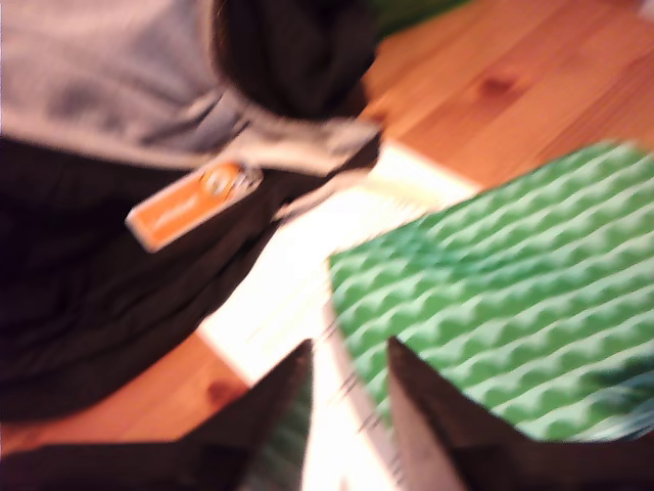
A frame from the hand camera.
(1) From the camera, how far is the spot at (x=431, y=138), in cm?
Solution: 40.1cm.
(2) Which is nearer to us in this shot, the spot at (x=634, y=109) or the spot at (x=89, y=179)?
Solution: The spot at (x=89, y=179).
(3) Order the spot at (x=521, y=171) and the spot at (x=115, y=436) by distance to the camera: which is closest?
Solution: The spot at (x=115, y=436).
(4) How distant is the spot at (x=383, y=351) from the spot at (x=89, y=179), in cm?
Solution: 23.0cm.
(5) What's the distance between the spot at (x=634, y=109) and the spot at (x=177, y=342), in cm?
Solution: 40.9cm.
(6) For this photo, is the spot at (x=383, y=351) or the spot at (x=177, y=342) closer to the camera?
Solution: The spot at (x=383, y=351).
(7) I'd like to know the distance between the spot at (x=431, y=138) and the spot at (x=521, y=171). Give it in cm.
Solution: 8.0cm.
